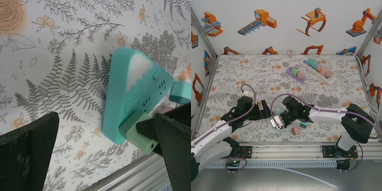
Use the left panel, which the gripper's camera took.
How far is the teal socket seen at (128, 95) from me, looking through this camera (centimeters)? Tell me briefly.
About 19.8 centimetres from the camera.
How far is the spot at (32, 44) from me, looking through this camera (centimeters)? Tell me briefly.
About 17.9 centimetres from the camera.
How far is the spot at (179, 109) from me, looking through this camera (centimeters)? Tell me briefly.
About 17.4 centimetres from the camera.
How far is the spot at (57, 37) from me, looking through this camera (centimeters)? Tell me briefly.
About 19.1 centimetres from the camera.
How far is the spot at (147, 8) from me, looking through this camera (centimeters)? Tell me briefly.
About 25.3 centimetres from the camera.
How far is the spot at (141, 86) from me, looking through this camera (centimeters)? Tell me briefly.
About 21.0 centimetres from the camera.
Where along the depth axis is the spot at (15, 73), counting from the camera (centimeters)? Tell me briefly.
The spot at (15, 73) sits about 17.6 centimetres away.
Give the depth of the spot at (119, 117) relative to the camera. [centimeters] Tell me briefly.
It's roughly 20.3 centimetres from the lens.
